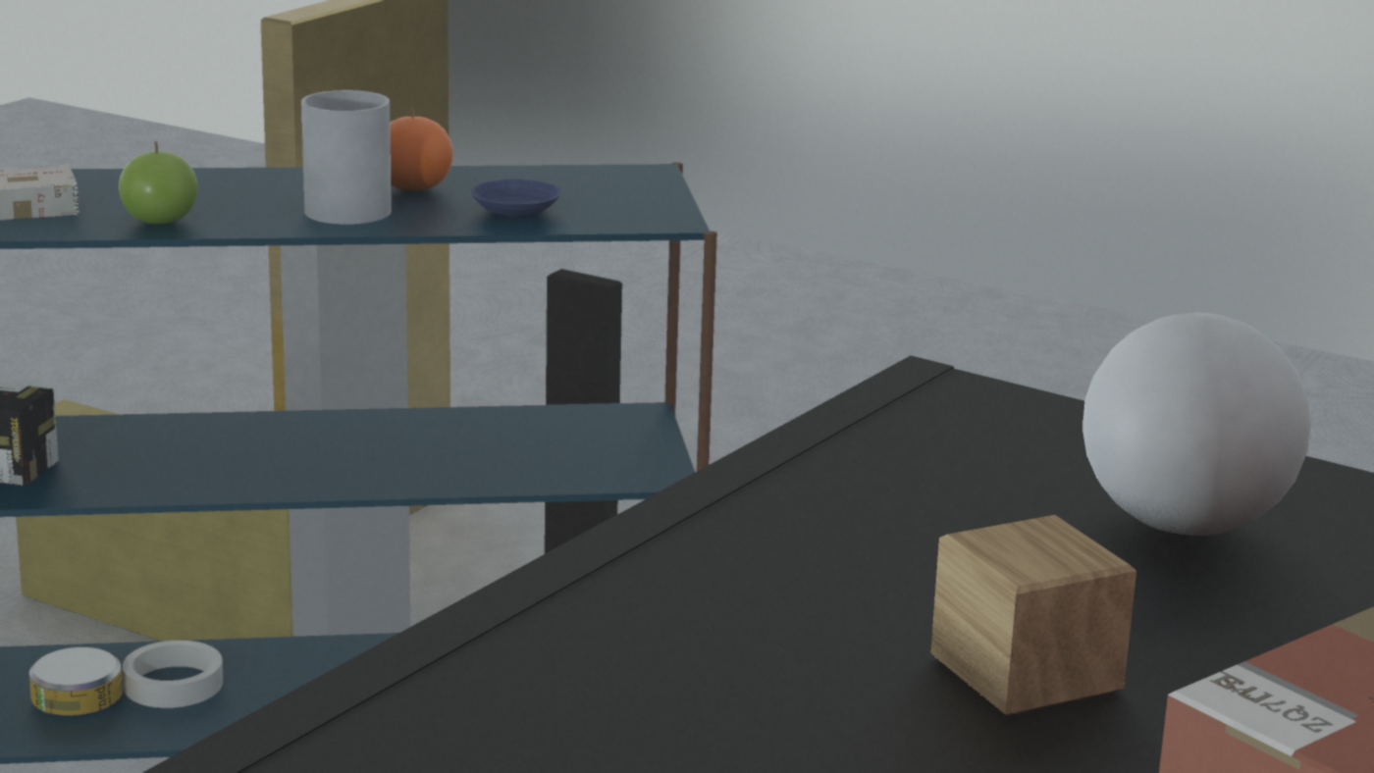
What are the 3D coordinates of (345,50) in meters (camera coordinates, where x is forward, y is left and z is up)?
(3.533, 0.506, 0.499)

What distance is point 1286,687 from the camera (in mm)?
409

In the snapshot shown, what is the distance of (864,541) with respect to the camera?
0.603 meters

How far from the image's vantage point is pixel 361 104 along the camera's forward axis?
2.124 metres

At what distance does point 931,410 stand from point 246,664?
177.4 centimetres

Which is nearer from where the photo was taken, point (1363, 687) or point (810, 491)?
point (1363, 687)

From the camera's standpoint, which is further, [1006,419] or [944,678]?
[1006,419]

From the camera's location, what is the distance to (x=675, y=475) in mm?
2216

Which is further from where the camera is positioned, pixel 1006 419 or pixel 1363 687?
pixel 1006 419

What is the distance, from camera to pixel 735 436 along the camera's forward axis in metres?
4.315

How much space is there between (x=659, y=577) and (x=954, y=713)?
92 mm

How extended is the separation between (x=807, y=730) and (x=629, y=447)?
69.60 inches

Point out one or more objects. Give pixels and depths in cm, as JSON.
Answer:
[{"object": "cube", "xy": [1032, 613], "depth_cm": 51.0}]

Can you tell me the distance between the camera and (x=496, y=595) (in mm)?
566

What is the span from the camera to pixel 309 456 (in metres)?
2.233

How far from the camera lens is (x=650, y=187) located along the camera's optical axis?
222.3cm

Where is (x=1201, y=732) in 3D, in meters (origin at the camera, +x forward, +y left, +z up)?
(0.402, -0.087, -0.058)
